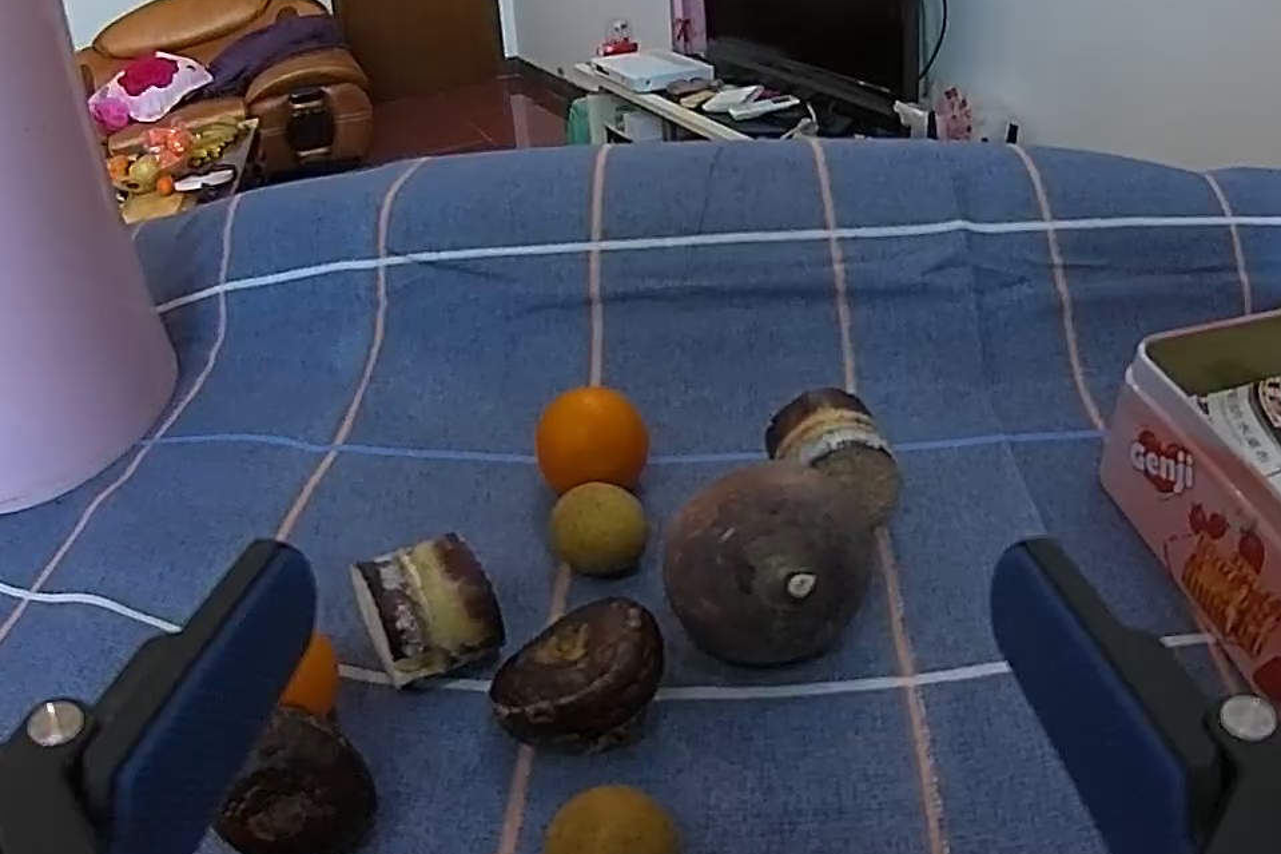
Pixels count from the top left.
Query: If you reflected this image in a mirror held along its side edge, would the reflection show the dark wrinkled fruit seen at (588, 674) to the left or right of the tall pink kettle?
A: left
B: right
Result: A
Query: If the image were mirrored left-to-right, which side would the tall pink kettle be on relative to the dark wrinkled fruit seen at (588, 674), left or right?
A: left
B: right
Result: B
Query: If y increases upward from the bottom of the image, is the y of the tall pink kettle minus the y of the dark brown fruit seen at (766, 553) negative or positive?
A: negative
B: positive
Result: B
